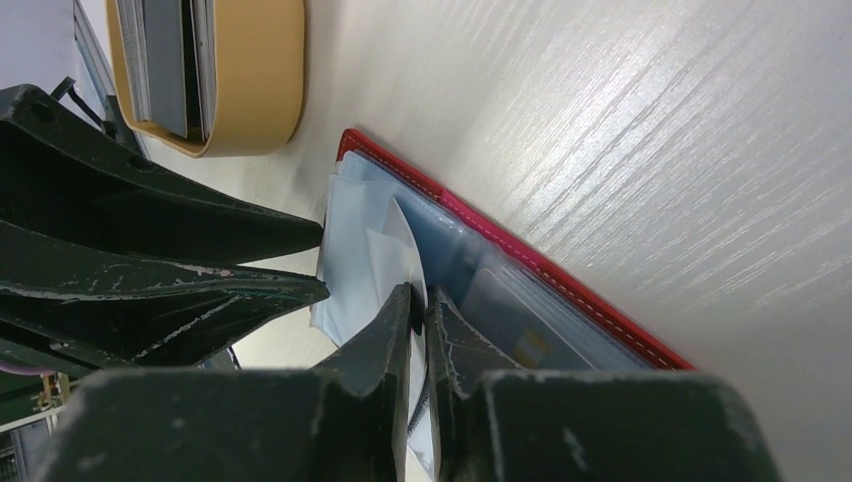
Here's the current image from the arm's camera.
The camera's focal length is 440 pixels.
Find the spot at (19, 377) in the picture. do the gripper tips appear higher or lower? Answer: higher
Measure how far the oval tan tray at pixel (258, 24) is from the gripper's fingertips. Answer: 5.0 in
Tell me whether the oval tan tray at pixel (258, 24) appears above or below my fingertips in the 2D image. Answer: above
